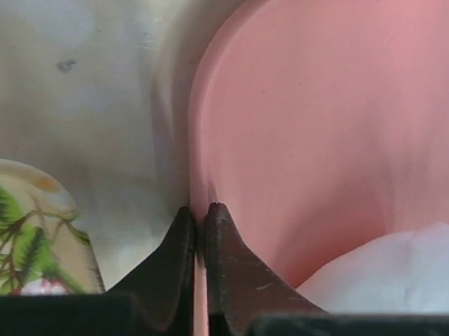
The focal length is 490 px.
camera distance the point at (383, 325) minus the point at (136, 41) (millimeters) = -83
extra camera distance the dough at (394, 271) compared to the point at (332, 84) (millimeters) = 36
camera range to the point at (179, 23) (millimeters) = 121
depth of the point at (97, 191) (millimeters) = 132
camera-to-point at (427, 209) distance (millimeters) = 220
